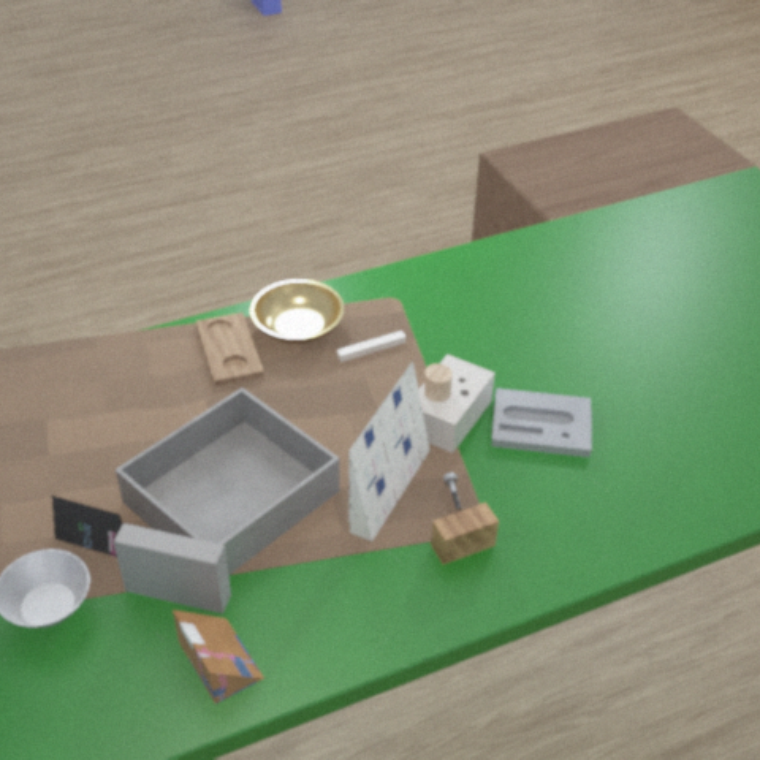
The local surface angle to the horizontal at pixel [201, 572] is 90°.
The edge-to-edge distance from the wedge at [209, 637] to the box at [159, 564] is 0.6 cm.
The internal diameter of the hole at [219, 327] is 2.9 cm.
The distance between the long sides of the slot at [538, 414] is 2.2 cm.
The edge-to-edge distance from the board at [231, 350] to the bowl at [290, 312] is 1.3 cm.
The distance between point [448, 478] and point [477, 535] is 9.0 cm.
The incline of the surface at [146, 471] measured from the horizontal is 90°.
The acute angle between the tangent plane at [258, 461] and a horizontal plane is 0°.
